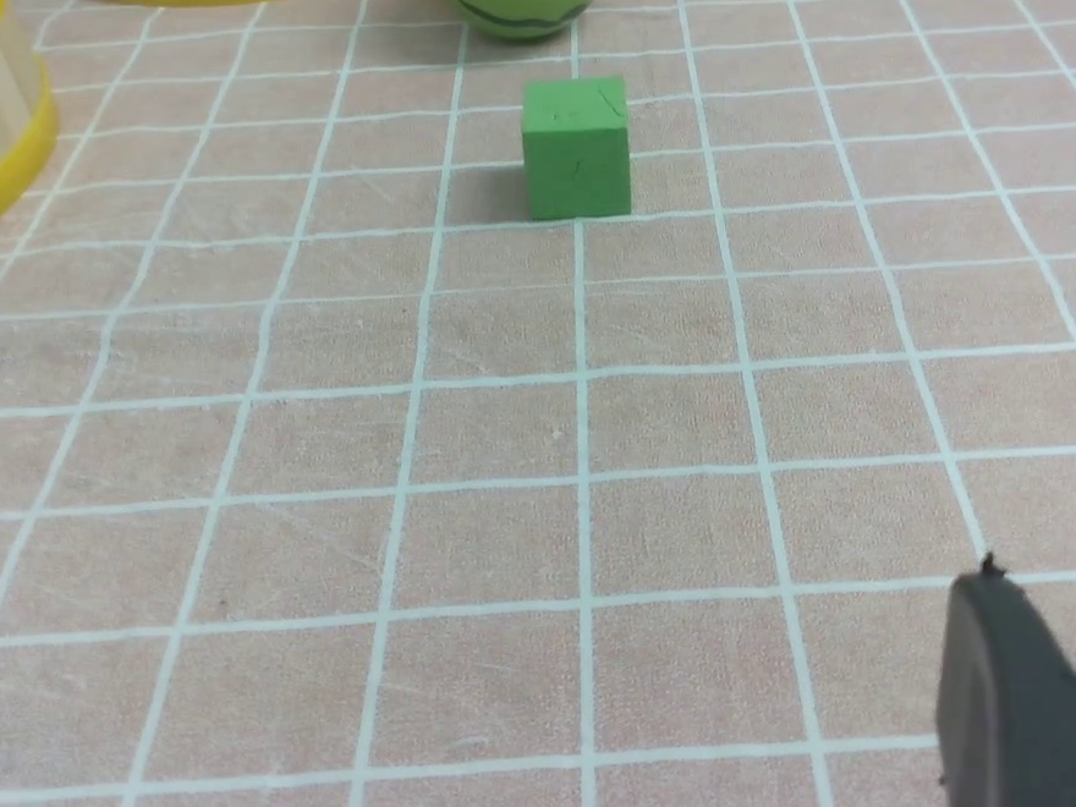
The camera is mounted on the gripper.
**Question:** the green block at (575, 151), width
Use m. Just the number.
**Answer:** 0.035

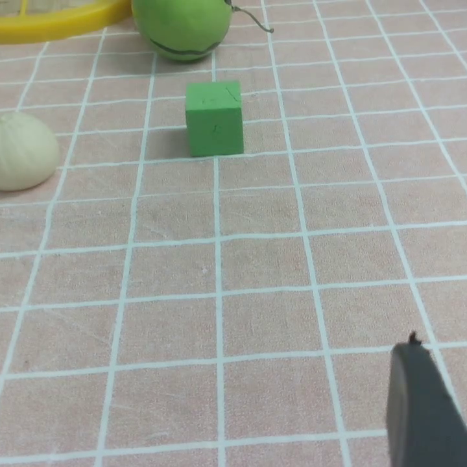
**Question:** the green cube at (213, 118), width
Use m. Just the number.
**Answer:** 0.035

